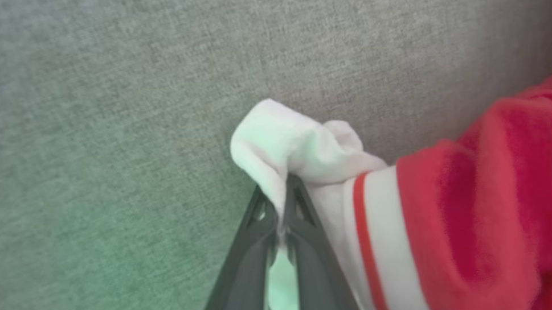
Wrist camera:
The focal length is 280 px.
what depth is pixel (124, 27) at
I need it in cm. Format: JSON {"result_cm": 7.7}
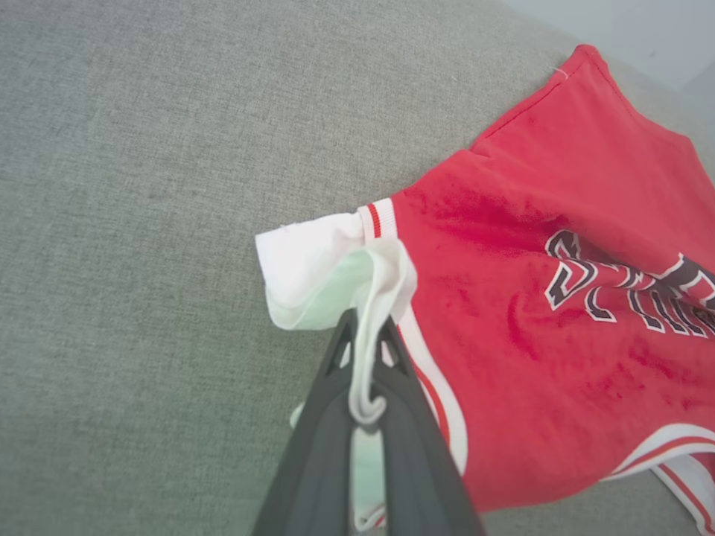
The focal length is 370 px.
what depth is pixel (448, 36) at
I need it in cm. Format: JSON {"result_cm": 26.6}
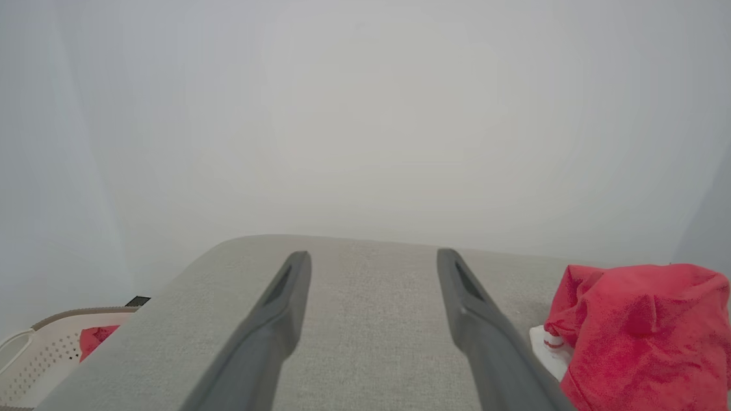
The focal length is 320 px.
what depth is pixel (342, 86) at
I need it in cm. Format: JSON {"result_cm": 63.1}
